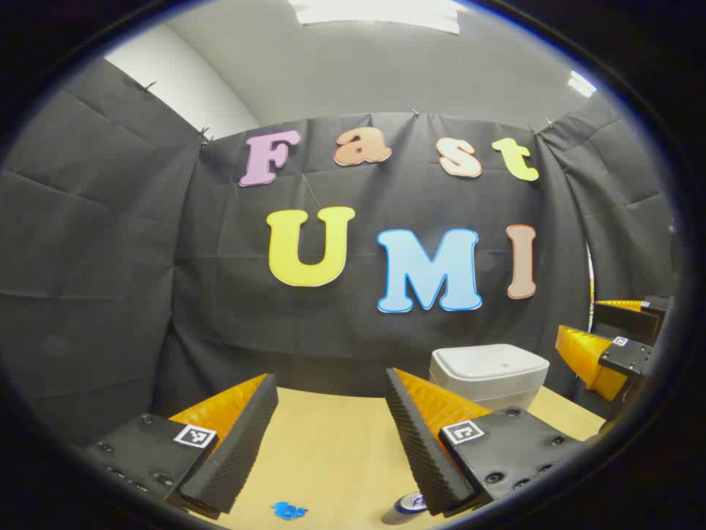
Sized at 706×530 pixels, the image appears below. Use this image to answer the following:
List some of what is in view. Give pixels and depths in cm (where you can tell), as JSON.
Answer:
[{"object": "white garbage bin", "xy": [490, 374]}, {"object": "wooden table", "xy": [328, 448], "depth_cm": 43.5}, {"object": "pop can", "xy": [407, 504]}, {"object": "small blue crumpled paper", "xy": [290, 509]}]

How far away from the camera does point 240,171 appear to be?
99.5 cm

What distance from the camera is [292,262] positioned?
0.89m

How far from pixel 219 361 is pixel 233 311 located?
11.16 inches

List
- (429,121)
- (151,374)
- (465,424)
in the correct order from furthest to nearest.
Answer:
1. (429,121)
2. (151,374)
3. (465,424)

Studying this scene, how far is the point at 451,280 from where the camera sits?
793mm

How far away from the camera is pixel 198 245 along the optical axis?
93.5cm

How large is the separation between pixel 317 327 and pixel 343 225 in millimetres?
452

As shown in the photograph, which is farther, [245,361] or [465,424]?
[245,361]

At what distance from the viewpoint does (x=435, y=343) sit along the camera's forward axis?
2.508ft

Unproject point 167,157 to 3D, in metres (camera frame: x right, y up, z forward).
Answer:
(-0.998, 0.709, 0.869)

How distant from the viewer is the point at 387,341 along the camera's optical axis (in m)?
0.80

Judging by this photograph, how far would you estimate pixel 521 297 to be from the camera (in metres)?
0.73

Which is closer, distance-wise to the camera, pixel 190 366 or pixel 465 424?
pixel 465 424

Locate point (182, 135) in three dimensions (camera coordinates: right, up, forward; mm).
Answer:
(-1002, 928, 942)

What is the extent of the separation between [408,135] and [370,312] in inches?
36.89

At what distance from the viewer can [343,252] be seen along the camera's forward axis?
885mm

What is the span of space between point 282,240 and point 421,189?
2.003 feet
